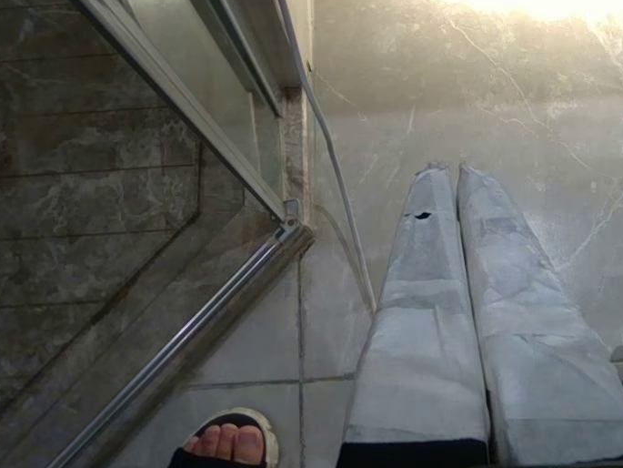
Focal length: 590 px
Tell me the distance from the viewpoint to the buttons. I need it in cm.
I can't spot any buttons.
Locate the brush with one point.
I'd need a view that shows the brush, and this one doesn't.
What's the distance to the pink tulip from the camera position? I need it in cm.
I can't see the pink tulip here.
Locate the black sandal with one point.
column 219, row 464
